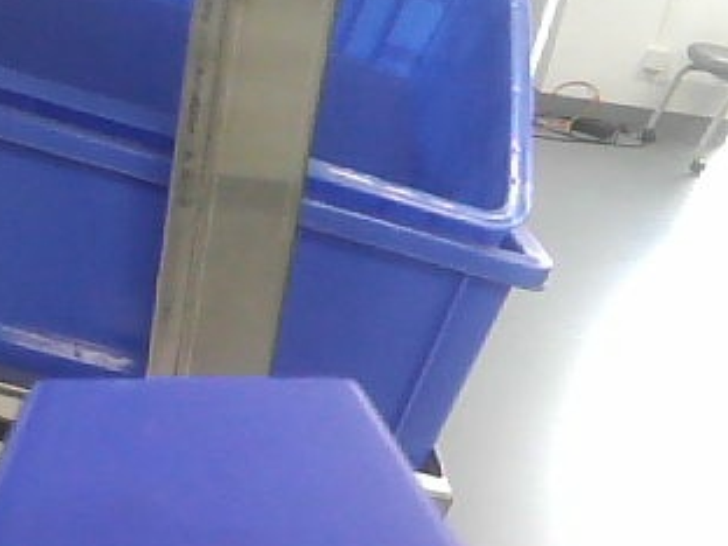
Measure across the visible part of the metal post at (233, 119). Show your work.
Physical size ≈ 6.0 cm
Endpoints: (183, 112), (310, 130)
Apparent size = sqrt((310 - 183)^2 + (130 - 112)^2) = 128 px
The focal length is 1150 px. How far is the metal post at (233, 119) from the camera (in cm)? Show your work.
Distance from the camera = focal length * physical size / apparent size = 1150 * 6.0 / 128 = 53.9 cm
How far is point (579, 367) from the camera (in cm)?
290.1
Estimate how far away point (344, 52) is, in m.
0.920
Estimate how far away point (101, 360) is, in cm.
67.9
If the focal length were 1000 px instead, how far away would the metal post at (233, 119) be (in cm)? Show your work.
Distance from the camera = focal length * physical size / apparent size = 1000 * 6.0 / 128 = 46.9 cm
